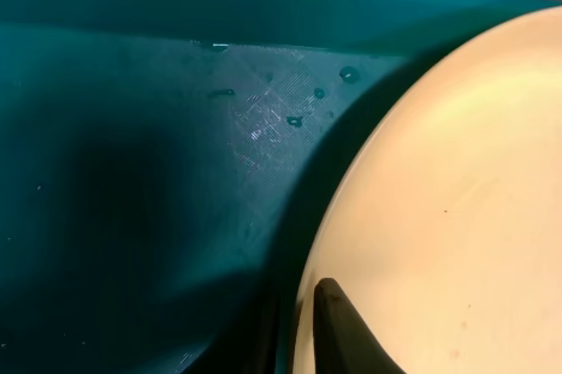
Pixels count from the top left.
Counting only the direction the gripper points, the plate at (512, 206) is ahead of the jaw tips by 0.03 meters.
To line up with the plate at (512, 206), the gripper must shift right.
